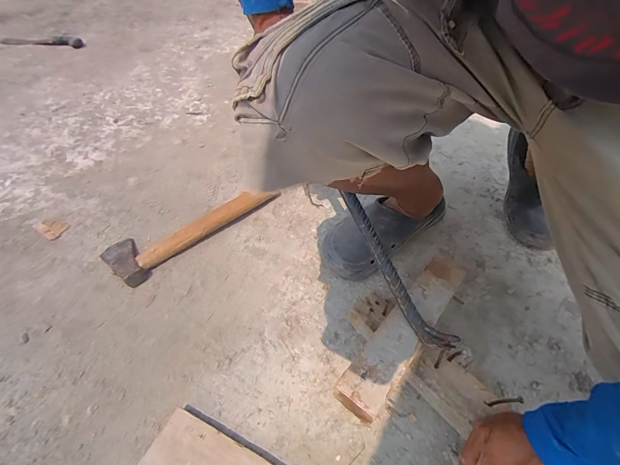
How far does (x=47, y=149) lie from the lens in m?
0.787

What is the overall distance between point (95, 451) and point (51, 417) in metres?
0.083

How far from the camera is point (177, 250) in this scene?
1.877ft

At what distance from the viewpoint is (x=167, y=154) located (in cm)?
77.2

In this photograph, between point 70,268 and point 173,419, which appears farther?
point 70,268

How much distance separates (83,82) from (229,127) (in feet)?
1.840

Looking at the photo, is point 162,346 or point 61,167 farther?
point 61,167

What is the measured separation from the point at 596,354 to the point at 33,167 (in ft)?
3.581

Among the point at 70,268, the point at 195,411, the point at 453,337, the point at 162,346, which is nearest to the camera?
the point at 453,337

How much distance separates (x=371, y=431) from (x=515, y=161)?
53.7cm

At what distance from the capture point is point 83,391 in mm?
435

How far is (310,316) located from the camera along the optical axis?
1.657 feet

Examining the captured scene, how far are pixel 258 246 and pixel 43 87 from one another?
3.305 ft

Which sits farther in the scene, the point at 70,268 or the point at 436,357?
the point at 70,268

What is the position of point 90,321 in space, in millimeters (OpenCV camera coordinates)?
(-345, 140, 498)

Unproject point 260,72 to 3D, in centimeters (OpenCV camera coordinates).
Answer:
(-3.2, -10.2, 20.2)

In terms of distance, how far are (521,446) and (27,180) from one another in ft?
3.287

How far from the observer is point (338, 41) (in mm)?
203

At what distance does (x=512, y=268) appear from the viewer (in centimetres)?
56.8

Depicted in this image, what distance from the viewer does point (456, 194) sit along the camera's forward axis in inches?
27.07

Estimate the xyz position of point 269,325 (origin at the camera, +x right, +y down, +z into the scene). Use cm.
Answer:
(-6.4, 14.5, 49.5)

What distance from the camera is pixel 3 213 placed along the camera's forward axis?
2.154 feet

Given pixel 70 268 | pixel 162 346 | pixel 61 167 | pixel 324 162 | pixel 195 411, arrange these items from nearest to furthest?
pixel 324 162 → pixel 195 411 → pixel 162 346 → pixel 70 268 → pixel 61 167
